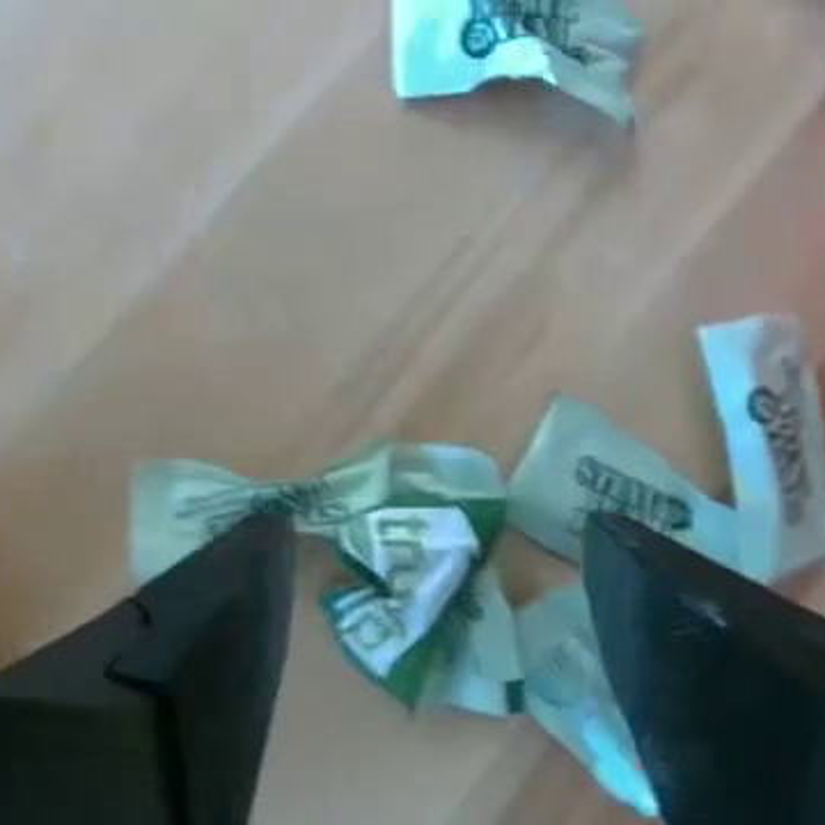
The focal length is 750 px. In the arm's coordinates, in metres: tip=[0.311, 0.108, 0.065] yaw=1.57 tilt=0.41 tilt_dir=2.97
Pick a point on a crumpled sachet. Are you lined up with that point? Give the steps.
Crumpled sachet: pixel (413, 576)
Going straight down, the gripper lands at: (416, 521)
Error right in the picture ≈ -0.001 m
Error up in the picture ≈ -0.012 m
Picture right, in the arm's axes = (cos(yaw), sin(yaw)) = (cos(1.57), sin(1.57)) = (0.001, 1.000)
Picture up, in the arm's axes = (-sin(yaw), cos(yaw)) = (-1.000, 0.001)
Move = error right × picture right + error up × picture up = -0.001 × (0.001, 1.000) + (-0.012) × (-1.000, 0.001) = (0.012, -0.001) m
New position = tip + move = (0.311, 0.108) + (0.012, -0.001) = (0.323, 0.107) m
Length of the move = √(0.012² + (-0.001)²) = 0.012 m
Lined up (within 0.02 m)? 0.012 < 0.02, so yes
